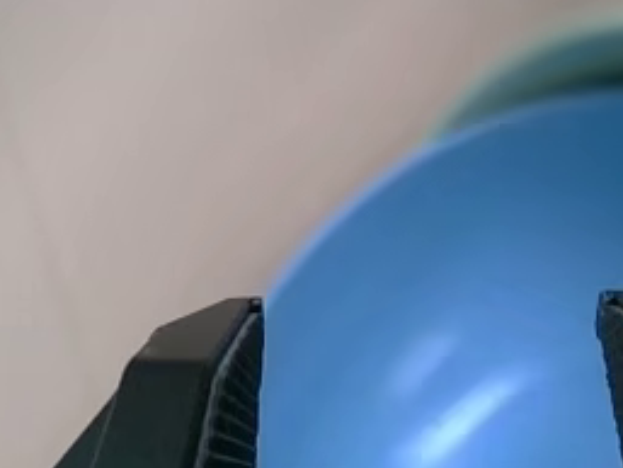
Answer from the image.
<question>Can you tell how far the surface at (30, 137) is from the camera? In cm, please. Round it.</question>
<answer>48</answer>
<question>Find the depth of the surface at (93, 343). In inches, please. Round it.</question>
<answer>16</answer>
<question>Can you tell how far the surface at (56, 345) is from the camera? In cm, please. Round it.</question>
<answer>41</answer>
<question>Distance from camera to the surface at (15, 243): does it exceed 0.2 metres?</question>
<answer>Yes</answer>
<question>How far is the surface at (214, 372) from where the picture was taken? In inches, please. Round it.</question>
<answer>3</answer>
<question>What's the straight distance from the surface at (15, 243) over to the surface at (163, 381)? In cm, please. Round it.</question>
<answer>41</answer>
